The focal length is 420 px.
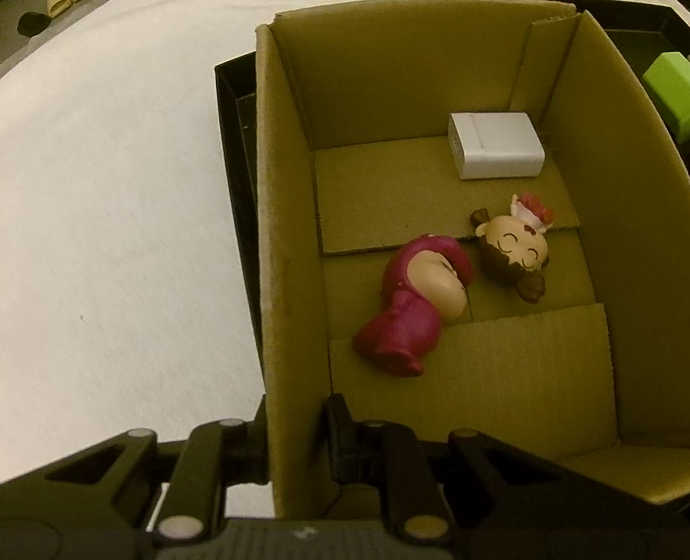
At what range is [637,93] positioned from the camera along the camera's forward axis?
0.122 meters

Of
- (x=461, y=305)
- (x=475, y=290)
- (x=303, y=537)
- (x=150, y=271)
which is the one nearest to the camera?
(x=303, y=537)

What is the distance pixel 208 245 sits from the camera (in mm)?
229

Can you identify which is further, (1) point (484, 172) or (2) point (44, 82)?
(2) point (44, 82)

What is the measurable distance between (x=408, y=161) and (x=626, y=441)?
0.180 metres

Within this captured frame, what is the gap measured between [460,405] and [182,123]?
0.243 meters

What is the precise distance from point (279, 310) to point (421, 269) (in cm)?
7.0

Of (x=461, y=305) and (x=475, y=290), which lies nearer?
(x=461, y=305)

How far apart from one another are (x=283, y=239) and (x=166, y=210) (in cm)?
15.6

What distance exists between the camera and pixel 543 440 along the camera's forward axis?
0.544ft

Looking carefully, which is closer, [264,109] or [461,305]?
[264,109]

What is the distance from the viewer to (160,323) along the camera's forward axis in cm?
22.0

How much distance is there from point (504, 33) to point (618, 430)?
0.193 meters

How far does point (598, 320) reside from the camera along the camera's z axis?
17.8 centimetres

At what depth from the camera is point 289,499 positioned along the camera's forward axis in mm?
94

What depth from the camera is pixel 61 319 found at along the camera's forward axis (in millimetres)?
229

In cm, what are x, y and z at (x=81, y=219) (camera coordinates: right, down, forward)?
(-18.1, -4.5, 24.7)

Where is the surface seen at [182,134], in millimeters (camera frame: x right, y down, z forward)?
(-107, -99, 254)

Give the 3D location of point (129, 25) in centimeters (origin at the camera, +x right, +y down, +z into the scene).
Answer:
(-19.4, -24.5, 30.1)

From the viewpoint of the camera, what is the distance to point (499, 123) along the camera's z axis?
0.644 feet

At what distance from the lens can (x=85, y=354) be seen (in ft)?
0.723

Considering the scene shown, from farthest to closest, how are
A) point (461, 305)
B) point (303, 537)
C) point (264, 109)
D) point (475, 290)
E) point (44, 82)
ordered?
point (44, 82) > point (475, 290) > point (461, 305) > point (264, 109) > point (303, 537)

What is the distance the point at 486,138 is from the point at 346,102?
0.071 m
